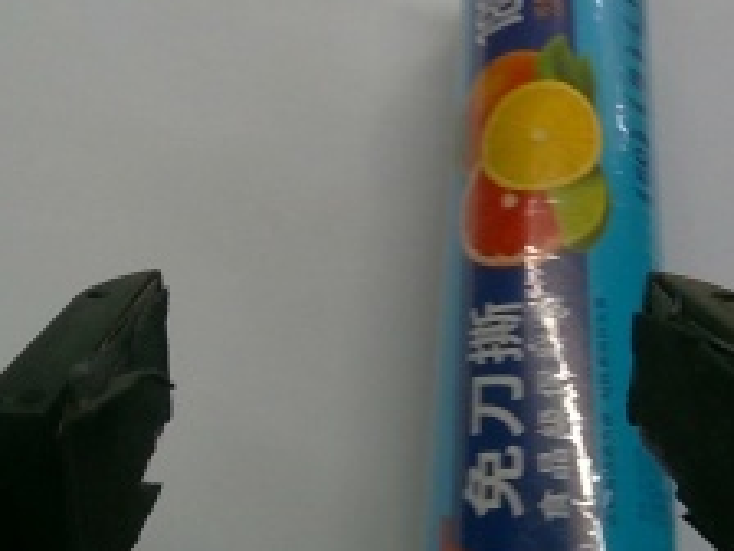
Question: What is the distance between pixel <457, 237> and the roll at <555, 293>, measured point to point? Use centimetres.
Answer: It's about 3.3 centimetres.

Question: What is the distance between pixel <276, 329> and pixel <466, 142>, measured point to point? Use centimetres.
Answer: It's about 8.2 centimetres.

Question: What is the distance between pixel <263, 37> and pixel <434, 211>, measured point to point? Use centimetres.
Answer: It's about 9.4 centimetres.

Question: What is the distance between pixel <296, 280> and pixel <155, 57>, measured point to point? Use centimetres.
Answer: It's about 10.3 centimetres.

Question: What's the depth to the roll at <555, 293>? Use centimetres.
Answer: It's 17.0 centimetres away.

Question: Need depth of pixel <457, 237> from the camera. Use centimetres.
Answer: Around 19.2 centimetres.

